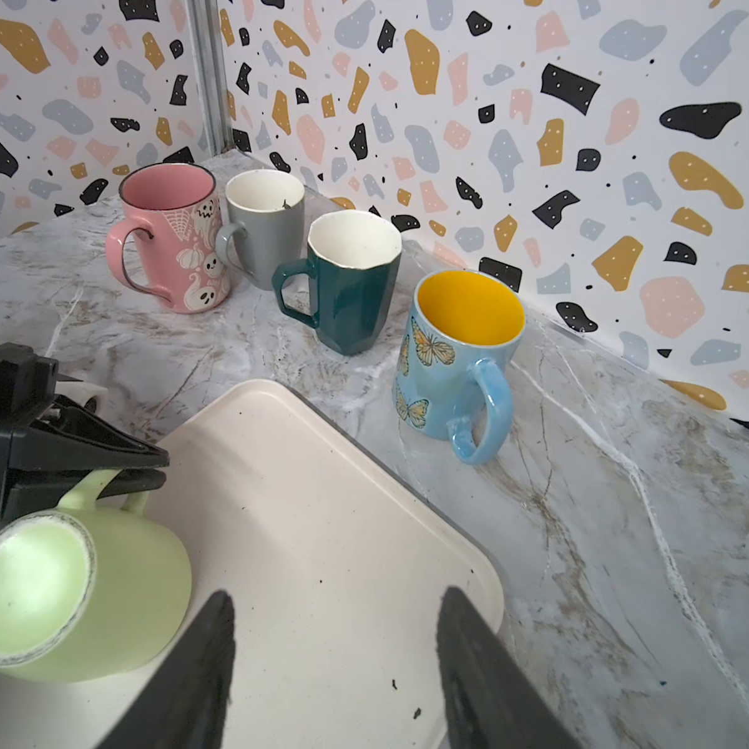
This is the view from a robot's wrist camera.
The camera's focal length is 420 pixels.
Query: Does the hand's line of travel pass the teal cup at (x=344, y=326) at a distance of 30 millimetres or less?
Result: no
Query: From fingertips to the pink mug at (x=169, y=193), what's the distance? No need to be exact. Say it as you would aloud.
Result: four hundred twenty-two millimetres
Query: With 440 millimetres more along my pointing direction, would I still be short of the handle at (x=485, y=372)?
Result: no
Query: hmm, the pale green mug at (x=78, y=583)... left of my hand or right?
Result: left
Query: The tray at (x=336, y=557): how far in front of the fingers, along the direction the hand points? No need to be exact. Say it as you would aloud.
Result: one hundred fifty-four millimetres
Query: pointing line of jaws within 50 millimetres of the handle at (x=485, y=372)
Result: no
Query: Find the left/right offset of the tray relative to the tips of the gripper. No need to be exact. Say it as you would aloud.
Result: two millimetres right
